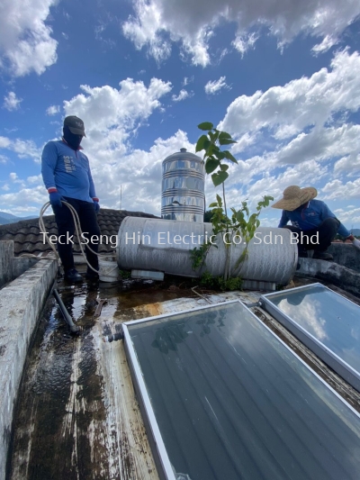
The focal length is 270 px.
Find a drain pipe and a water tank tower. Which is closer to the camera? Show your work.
Drain pipe: pixel (66, 313), depth ≈ 206.6 cm
Water tank tower: pixel (183, 187), depth ≈ 445.5 cm
Compare the depths: 206.6 < 445.5
Answer: drain pipe
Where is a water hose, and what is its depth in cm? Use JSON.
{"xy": [76, 229], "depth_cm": 302.1}
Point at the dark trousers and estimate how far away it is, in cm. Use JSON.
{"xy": [69, 230], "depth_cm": 306.0}
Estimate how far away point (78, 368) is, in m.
1.683
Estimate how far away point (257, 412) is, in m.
1.423
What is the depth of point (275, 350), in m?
1.756
